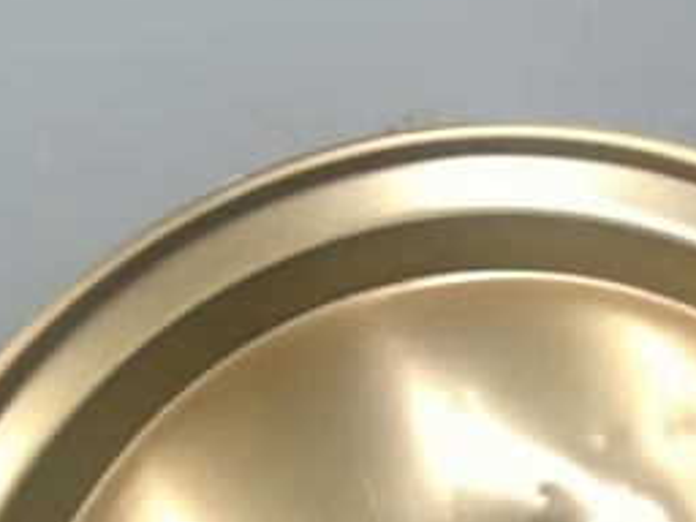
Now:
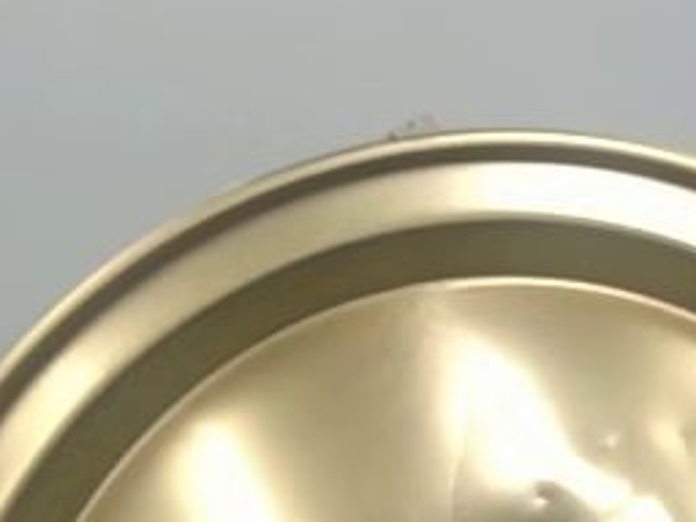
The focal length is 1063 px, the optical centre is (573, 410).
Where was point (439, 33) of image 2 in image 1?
out of view
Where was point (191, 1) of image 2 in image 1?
out of view
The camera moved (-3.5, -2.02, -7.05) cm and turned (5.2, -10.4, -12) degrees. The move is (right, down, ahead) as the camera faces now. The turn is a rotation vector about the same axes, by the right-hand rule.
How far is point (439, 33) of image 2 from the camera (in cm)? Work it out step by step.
Match in image 1: out of view, so can't triangulate
Estimated depth ~ 39.9 cm
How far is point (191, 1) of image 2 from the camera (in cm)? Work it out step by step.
Match in image 1: out of view, so can't triangulate
Estimated depth ~ 38.0 cm
